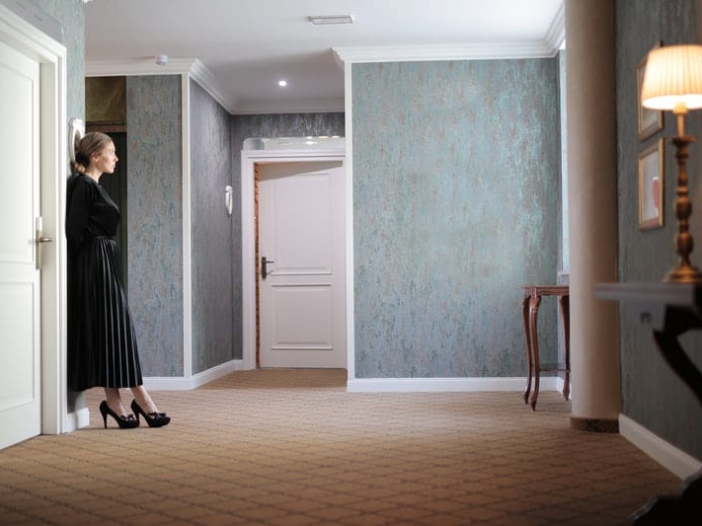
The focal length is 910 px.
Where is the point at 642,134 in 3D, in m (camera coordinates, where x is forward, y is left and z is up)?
(4.14, -1.32, 0.58)

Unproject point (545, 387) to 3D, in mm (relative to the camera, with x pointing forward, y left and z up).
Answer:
(6899, -1473, -942)

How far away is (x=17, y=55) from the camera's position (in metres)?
4.57

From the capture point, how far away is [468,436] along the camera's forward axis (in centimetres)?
461

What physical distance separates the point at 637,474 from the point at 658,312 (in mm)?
1412

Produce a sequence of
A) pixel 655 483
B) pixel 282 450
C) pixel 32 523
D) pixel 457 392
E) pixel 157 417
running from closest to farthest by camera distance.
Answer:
pixel 32 523 → pixel 655 483 → pixel 282 450 → pixel 157 417 → pixel 457 392

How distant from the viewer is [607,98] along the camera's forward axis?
15.7 ft

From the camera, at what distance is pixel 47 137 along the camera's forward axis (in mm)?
4800

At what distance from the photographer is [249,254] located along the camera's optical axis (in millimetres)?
8905

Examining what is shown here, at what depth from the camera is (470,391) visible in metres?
6.81

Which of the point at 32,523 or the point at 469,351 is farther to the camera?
the point at 469,351

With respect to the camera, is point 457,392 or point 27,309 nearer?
point 27,309

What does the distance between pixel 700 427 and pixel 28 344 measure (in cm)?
318

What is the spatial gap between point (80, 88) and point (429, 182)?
108 inches

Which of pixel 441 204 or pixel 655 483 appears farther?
pixel 441 204

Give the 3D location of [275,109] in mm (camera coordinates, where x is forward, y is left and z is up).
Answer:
(8910, 738, 1515)

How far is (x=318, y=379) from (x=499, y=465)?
13.7 feet

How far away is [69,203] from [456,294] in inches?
121

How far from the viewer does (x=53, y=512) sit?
3.02m

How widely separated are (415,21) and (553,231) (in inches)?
73.9

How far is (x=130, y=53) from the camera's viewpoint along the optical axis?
699 cm

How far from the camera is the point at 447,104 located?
6897mm

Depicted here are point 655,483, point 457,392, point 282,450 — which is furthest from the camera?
point 457,392
